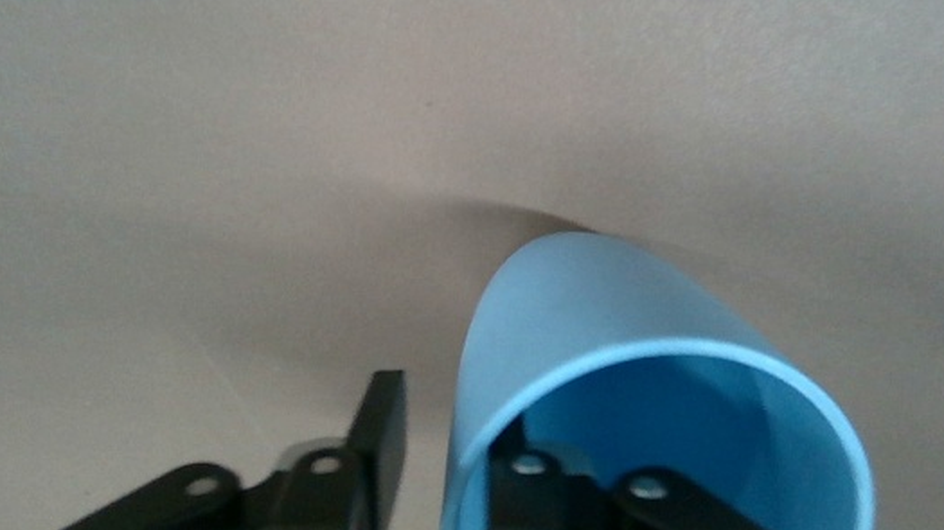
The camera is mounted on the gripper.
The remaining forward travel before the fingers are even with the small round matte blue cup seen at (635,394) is 5 cm.
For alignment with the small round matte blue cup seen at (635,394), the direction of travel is right.
